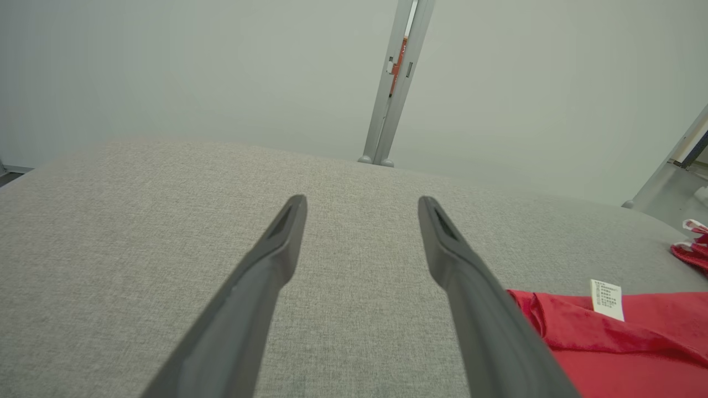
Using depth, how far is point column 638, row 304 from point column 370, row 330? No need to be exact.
27 cm

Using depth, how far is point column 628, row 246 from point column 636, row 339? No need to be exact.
23 cm

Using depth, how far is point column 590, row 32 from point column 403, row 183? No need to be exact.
68 cm

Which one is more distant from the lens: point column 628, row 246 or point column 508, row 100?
point column 508, row 100

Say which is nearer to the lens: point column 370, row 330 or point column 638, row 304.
point column 370, row 330

